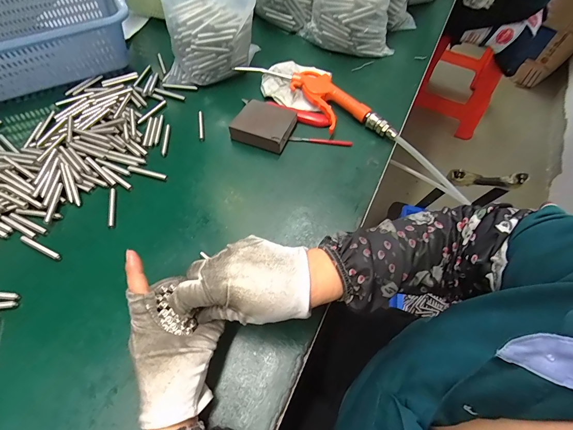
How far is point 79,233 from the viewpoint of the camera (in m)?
0.40

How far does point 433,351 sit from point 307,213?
218mm

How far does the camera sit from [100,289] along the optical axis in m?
0.36

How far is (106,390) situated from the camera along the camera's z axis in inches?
12.13

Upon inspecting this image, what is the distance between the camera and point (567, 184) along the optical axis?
1.50m

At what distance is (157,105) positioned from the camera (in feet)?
1.67

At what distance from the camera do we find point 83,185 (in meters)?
0.43

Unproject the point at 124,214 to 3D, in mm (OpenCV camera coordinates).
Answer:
(-210, -1, 411)

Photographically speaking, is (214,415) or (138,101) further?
(138,101)

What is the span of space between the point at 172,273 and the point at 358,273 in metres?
0.22

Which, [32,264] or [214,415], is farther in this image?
[32,264]

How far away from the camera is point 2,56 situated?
0.46 m

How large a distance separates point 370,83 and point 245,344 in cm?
50.9

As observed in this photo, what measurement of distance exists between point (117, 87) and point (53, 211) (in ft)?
0.79

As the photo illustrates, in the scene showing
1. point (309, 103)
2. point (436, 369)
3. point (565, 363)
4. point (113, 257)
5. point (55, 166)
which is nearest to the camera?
point (565, 363)

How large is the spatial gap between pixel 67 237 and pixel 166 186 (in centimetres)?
13.3

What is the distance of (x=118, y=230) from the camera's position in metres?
0.40

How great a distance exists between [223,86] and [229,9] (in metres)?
0.12

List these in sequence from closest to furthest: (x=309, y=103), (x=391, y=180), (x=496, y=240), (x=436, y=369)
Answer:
(x=436, y=369), (x=496, y=240), (x=309, y=103), (x=391, y=180)

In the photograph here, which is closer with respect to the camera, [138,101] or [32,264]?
[32,264]

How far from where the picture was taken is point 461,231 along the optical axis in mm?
300

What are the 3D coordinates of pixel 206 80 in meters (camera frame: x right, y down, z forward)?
(-0.133, -0.224, 0.530)

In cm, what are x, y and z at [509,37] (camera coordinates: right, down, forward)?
(89.4, -71.0, 127.0)
